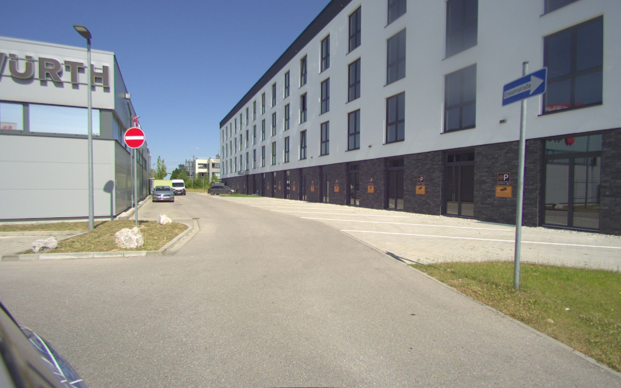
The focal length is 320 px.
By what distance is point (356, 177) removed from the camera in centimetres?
2117

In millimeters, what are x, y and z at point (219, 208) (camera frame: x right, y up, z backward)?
(-5605, -965, -20992)

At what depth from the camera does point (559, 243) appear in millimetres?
7390

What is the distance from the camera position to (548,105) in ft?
35.1

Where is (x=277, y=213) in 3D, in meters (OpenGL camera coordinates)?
(-1.44, -1.01, -16.46)

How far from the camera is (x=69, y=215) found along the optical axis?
41.2 ft

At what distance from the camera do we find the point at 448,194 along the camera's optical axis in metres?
14.6

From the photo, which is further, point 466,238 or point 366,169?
point 366,169

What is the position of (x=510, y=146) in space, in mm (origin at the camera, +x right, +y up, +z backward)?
(7343, 1601, -11594)

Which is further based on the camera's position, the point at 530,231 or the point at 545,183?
the point at 545,183

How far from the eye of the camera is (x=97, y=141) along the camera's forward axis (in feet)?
42.4

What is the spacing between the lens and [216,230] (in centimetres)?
994

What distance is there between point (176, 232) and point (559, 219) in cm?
1201

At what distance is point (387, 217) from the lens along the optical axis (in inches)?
546

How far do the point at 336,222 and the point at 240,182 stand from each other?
4039cm

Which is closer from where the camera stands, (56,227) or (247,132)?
(56,227)

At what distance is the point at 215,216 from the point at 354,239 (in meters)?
9.11

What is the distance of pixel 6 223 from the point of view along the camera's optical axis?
11862 mm

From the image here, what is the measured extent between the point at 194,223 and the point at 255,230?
129 inches

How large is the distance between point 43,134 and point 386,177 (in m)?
15.7

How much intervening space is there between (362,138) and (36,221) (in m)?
16.3

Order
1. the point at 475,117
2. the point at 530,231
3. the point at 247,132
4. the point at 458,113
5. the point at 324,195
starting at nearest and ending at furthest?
the point at 530,231, the point at 475,117, the point at 458,113, the point at 324,195, the point at 247,132

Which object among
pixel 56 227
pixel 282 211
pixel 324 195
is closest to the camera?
pixel 56 227
